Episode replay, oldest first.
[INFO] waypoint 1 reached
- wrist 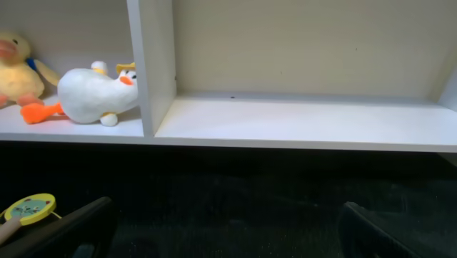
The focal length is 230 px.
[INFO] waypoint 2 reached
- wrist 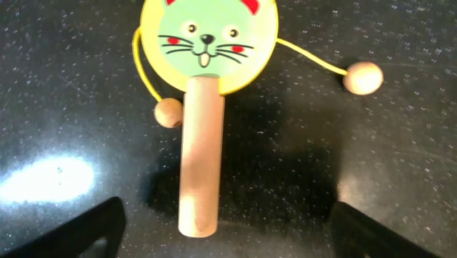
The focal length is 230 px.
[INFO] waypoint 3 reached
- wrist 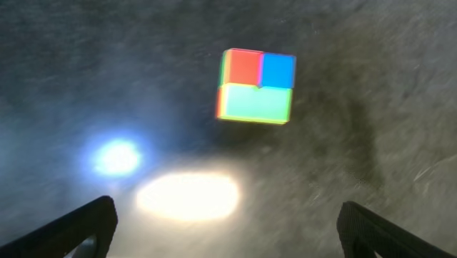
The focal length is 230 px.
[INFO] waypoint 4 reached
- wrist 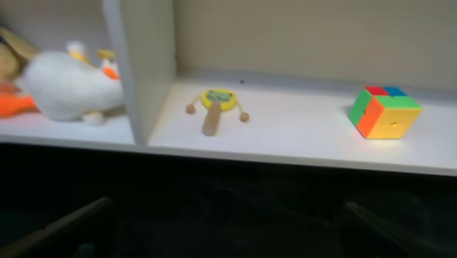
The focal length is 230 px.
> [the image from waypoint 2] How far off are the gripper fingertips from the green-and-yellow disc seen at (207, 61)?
The distance from the fingertips to the green-and-yellow disc seen at (207, 61) is 5.8 cm.
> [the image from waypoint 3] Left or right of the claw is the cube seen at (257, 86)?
The cube seen at (257, 86) lies to the gripper's right.
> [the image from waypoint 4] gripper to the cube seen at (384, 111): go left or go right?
The side of the gripper that the cube seen at (384, 111) is on is the right.
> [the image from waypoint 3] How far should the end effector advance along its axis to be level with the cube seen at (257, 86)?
Only counting the approach direction, the cube seen at (257, 86) is forward of the fingertip plane by 9.3 cm.
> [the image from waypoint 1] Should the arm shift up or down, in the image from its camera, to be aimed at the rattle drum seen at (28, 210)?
The gripper, to aim squarely at the rattle drum seen at (28, 210), must move in the image down.
